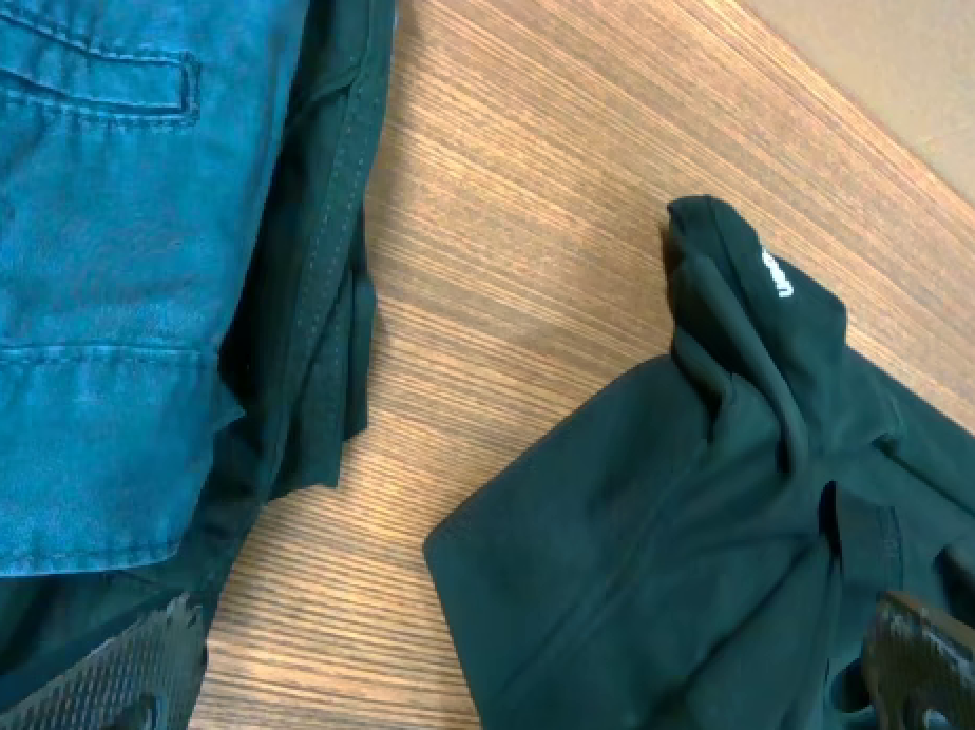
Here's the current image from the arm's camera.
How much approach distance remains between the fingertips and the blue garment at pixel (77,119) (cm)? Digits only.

7.4

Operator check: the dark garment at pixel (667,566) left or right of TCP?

right

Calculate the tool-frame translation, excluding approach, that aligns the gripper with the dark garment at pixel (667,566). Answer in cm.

5.1 right, 11.3 down

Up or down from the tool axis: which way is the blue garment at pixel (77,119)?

up

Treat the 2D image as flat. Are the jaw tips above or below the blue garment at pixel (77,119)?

below

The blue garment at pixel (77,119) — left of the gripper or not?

yes

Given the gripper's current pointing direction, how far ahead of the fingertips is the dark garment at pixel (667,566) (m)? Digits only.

0.141

